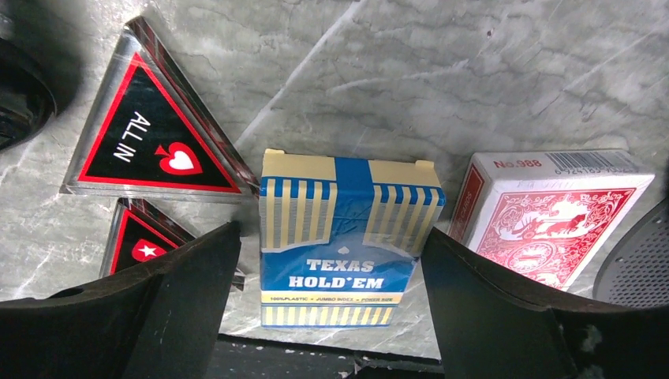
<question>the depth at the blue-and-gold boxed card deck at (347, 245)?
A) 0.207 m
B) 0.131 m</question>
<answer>B</answer>
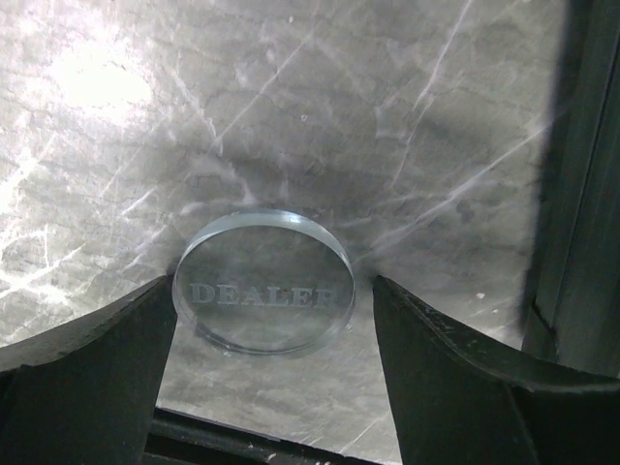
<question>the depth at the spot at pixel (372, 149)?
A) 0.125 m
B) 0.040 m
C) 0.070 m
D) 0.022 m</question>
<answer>A</answer>
